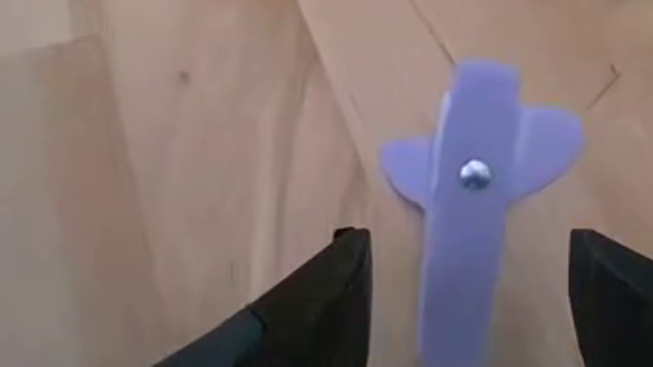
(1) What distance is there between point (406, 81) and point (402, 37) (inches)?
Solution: Approximately 0.5 inches
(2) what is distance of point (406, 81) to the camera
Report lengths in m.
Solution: Approximately 0.146 metres
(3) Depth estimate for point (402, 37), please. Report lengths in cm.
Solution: Approximately 15.1 centimetres
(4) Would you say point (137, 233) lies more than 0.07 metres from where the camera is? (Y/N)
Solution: Y
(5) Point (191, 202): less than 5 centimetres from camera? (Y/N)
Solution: N
